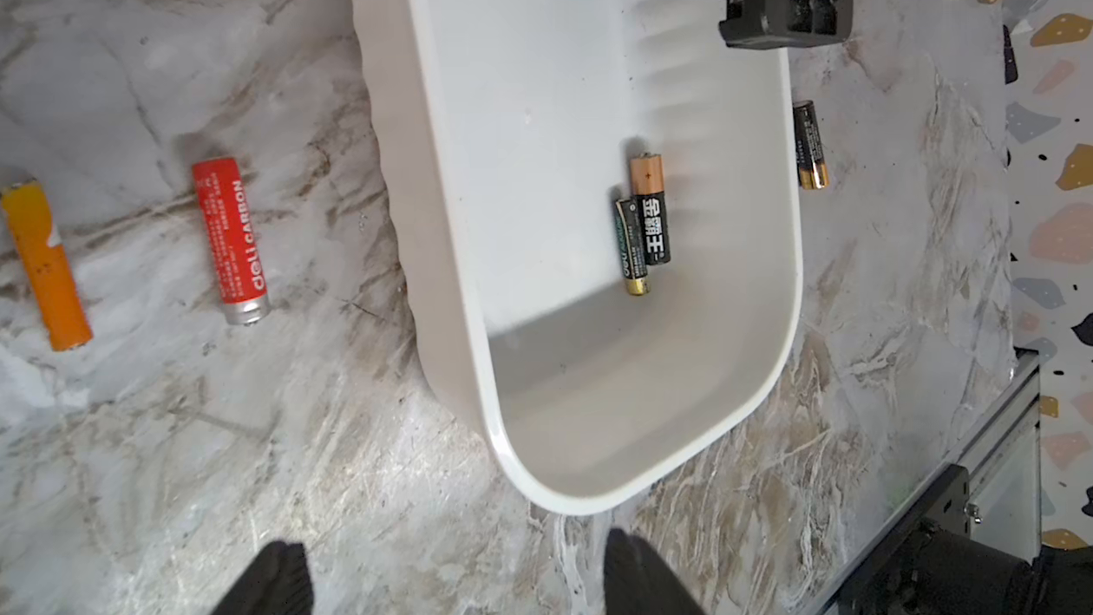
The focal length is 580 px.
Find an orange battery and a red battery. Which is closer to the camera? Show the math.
Orange battery: at (27, 210), depth ≈ 15.5 cm
Red battery: at (218, 181), depth ≈ 17.5 cm
Depths: 15.5 < 17.5
Closer: orange battery
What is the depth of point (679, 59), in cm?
25.3
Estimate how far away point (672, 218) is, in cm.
27.7
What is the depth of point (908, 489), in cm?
46.3
